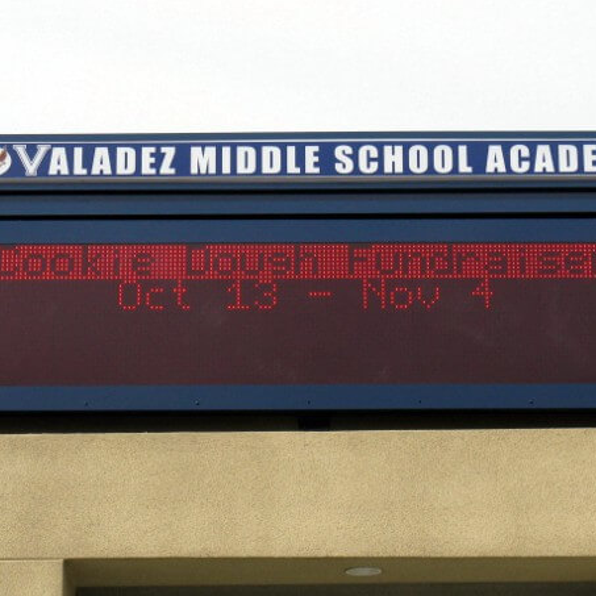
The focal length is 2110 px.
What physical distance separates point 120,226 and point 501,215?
265cm

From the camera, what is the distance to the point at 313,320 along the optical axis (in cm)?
1429

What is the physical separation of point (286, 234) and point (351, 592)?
2.72 m

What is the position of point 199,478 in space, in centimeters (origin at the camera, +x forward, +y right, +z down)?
(1405, -66, 120)

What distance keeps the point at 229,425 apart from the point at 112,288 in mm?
1232

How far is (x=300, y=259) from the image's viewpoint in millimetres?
14435

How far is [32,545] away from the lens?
13.9 metres

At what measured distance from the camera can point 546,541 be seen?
45.7 ft

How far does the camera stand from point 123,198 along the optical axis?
14.8 m

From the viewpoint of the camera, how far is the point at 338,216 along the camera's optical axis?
48.4 ft

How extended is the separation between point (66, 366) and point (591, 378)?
354 cm

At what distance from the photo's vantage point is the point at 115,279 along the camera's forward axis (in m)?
14.4

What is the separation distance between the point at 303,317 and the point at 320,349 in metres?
0.24

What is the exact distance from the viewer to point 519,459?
14.1 m

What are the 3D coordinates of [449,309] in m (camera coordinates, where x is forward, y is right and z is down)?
(14.32, 1.03, 0.08)

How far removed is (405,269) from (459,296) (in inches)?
16.4

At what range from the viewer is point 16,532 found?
1394 centimetres

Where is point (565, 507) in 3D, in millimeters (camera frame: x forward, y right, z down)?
(13987, 1771, 1387)
